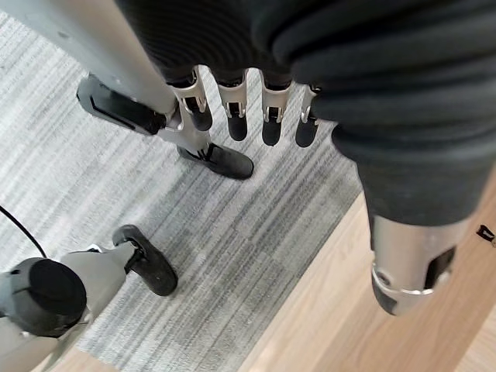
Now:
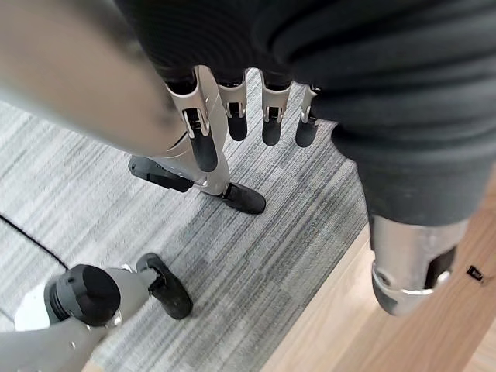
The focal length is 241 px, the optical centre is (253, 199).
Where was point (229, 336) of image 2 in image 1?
[219, 311]
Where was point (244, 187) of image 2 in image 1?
[229, 149]
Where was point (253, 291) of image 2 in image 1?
[243, 262]
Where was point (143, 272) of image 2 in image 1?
[119, 246]
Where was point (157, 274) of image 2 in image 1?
[136, 247]
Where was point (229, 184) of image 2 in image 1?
[211, 144]
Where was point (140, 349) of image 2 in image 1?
[124, 329]
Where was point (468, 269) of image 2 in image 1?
[478, 229]
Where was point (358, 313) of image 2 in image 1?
[357, 280]
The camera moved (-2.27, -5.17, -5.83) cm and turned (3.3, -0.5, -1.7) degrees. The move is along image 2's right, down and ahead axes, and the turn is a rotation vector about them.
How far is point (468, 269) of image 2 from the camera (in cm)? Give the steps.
Same point in image 1: (478, 229)
Lens distortion: small
Corrected for the turn = (478, 229) rotated by (-3.3, 0.5, 1.7) degrees = (483, 250)
Parallax in y = 250 − 269 = -19 px
Pixels from centre = 250 − 199 = 51 px
Depth = (focal length × move down − pixels from centre × move ahead) ÷ parallax = (241 × (-5.17) − 51 × (-5.83)) ÷ (-19) = (-1245.97 − (-297.33)) ÷ (-19) = -948.64 ÷ (-19) = 49.9 cm
